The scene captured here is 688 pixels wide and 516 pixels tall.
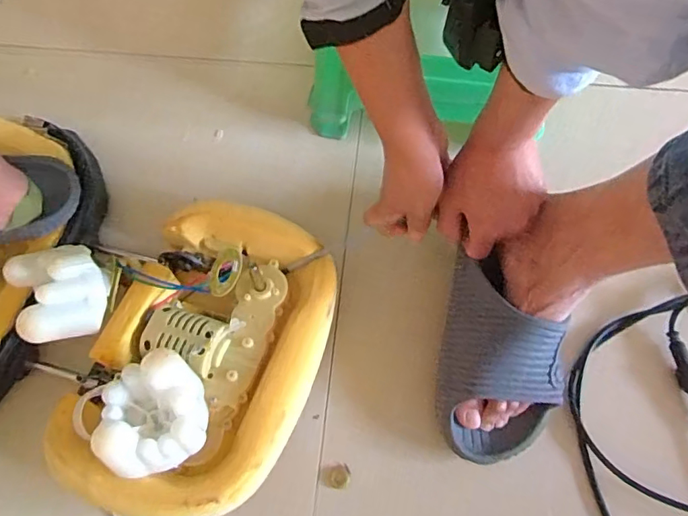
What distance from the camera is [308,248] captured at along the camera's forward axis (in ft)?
1.704

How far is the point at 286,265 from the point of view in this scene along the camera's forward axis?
0.520m

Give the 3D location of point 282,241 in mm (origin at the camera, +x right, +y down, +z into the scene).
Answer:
(-63, -17, 525)

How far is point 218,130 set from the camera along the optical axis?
2.108 ft

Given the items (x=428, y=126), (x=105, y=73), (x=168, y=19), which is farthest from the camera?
(x=168, y=19)

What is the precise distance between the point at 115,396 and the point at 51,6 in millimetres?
661

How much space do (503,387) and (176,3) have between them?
740 millimetres

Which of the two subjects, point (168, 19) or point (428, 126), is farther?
point (168, 19)

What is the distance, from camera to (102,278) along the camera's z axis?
473 mm

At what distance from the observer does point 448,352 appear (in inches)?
19.16

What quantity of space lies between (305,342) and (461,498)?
0.211 metres

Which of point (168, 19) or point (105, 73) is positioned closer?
point (105, 73)

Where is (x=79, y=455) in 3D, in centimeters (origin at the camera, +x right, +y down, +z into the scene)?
(-21.6, 16.1, 41.9)

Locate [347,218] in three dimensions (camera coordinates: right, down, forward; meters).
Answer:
(0.004, -0.045, 0.587)

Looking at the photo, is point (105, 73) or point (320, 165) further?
point (105, 73)

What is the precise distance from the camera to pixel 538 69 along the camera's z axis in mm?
305

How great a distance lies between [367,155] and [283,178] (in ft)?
0.346

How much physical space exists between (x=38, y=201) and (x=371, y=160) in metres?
0.356

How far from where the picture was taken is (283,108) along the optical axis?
2.156 feet

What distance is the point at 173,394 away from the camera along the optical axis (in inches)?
15.83

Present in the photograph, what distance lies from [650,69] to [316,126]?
17.17 inches

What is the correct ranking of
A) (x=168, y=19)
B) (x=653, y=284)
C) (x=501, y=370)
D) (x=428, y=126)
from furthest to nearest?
(x=168, y=19), (x=653, y=284), (x=501, y=370), (x=428, y=126)

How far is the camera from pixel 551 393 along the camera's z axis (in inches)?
18.27
